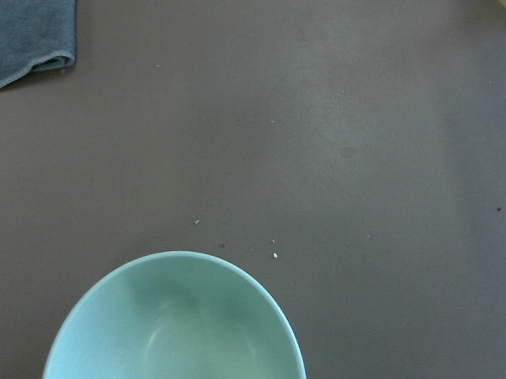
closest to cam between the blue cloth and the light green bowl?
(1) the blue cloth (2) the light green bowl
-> (2) the light green bowl
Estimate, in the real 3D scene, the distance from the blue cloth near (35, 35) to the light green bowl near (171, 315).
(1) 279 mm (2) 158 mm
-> (1) 279 mm
